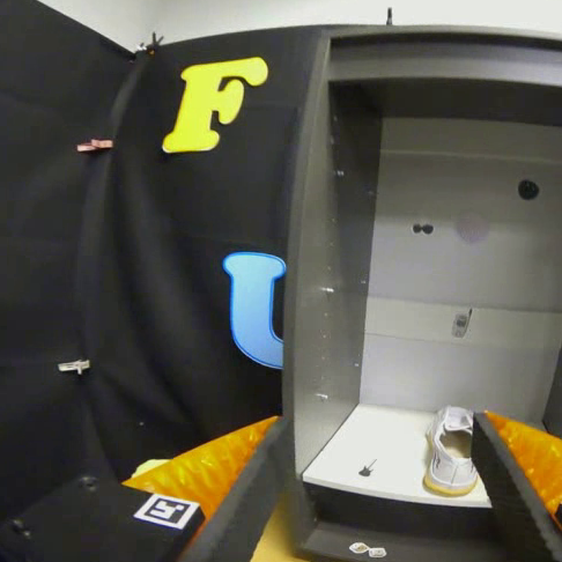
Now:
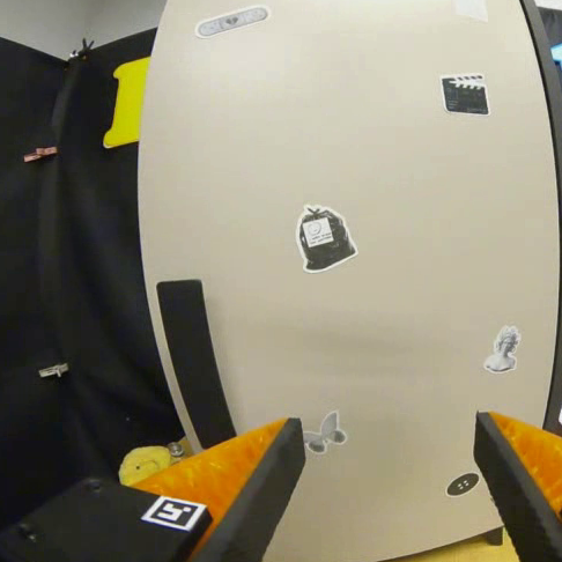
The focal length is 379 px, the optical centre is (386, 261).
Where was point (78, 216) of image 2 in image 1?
[132, 225]
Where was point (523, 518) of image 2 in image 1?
on the gripper
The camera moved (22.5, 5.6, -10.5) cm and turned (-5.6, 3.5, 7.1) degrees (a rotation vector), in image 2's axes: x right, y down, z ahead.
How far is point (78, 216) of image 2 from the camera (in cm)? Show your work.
Match in image 1: (132, 225)
Lens distortion: too large to triangulate
Depth by eye ~ 85.0 cm
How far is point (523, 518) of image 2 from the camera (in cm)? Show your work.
Match in image 1: it moves with the camera, so can't triangulate
Depth by eye ~ 7.5 cm
